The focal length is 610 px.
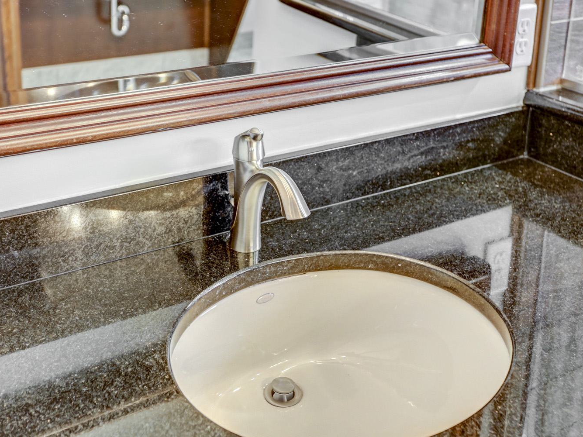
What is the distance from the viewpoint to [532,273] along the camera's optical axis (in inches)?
33.8

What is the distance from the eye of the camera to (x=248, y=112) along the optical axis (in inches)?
35.2

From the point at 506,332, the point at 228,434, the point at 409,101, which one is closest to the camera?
the point at 228,434

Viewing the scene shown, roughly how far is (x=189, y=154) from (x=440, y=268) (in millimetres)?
409

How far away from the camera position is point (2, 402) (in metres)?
0.64

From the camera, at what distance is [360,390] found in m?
0.86

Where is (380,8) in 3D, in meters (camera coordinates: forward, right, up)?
(0.97, 0.14, 0.34)

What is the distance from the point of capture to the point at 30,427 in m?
0.61

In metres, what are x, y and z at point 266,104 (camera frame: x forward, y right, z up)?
(0.90, -0.04, 0.17)

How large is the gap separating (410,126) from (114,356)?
0.66m

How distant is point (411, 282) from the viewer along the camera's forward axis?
88 cm

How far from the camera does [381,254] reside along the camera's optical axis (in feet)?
2.94

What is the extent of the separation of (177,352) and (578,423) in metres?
0.46

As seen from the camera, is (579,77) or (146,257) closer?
(146,257)

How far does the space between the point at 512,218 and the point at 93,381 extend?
2.30ft

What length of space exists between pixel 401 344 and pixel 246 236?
28cm

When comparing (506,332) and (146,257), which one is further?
(146,257)

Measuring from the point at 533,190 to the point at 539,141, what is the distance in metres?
0.15

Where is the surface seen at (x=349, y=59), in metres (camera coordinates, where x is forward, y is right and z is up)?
(0.96, 0.09, 0.25)

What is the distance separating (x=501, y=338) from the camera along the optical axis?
76 centimetres

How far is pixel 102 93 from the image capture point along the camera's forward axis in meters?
0.81

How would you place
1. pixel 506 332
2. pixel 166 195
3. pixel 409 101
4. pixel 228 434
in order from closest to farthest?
pixel 228 434 < pixel 506 332 < pixel 166 195 < pixel 409 101

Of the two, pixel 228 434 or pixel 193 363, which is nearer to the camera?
pixel 228 434
